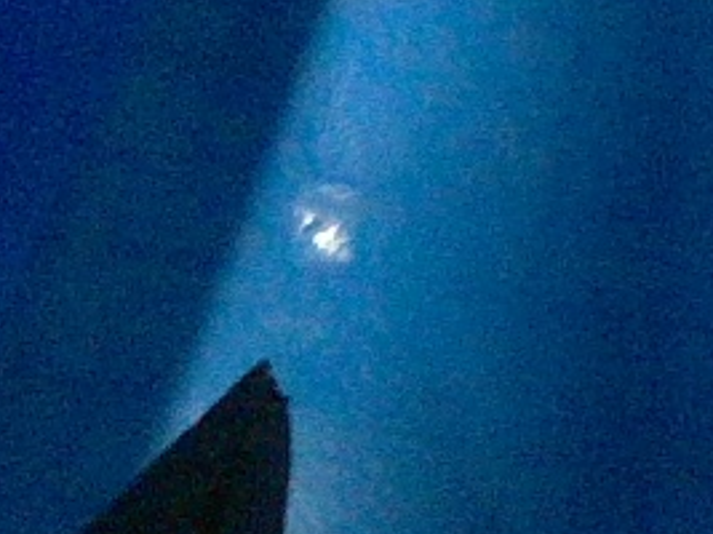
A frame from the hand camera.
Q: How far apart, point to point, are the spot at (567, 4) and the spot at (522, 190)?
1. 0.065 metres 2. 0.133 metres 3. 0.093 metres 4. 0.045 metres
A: 1
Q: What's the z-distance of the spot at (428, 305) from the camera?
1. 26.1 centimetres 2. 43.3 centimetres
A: 1
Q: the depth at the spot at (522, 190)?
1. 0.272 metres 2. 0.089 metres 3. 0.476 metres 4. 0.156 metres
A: 1
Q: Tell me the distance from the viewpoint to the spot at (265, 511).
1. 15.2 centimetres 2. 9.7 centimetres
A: 2
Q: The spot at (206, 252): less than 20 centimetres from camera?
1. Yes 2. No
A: 2
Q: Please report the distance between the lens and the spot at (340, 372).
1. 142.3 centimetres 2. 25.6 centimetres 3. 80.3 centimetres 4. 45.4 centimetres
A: 2
